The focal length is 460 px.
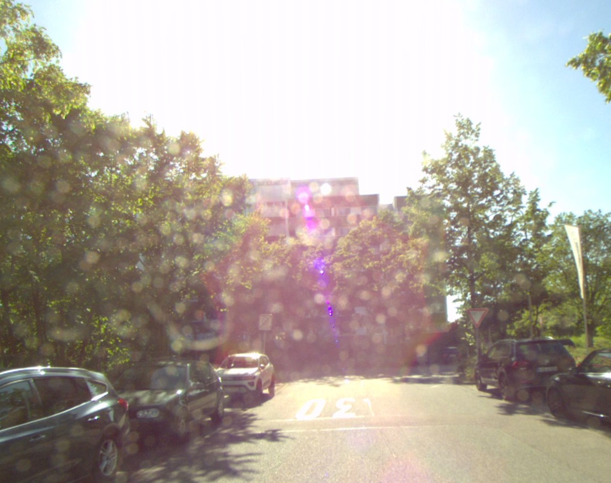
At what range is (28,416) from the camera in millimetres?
4366

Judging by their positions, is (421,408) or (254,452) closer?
(254,452)

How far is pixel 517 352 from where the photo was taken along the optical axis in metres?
11.1

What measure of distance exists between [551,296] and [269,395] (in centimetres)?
3096

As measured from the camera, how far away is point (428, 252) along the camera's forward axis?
17.4 m

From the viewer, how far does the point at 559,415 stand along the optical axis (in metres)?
8.19

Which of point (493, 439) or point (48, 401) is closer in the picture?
point (48, 401)

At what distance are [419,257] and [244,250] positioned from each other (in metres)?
6.78

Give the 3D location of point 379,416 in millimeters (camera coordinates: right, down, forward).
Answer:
(1769, 4102, 10195)

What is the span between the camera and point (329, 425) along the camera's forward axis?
30.5 feet

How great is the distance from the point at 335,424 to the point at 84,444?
5.58 metres

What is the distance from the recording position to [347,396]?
48.2 ft

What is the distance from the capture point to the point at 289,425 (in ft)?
31.9

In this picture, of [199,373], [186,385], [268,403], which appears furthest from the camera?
[268,403]

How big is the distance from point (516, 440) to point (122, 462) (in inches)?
243

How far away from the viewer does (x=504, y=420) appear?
8.94m

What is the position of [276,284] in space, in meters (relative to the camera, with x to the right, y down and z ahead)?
(-2.13, 3.37, 35.87)

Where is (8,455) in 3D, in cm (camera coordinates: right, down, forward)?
(-263, 188, 393)

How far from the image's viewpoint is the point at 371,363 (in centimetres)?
3586

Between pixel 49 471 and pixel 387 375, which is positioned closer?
pixel 49 471

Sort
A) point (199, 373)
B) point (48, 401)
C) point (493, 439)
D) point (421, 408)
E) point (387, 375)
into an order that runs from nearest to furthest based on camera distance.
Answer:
point (48, 401) → point (493, 439) → point (199, 373) → point (421, 408) → point (387, 375)

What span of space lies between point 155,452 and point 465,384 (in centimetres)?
1215

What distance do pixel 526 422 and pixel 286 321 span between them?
35499mm
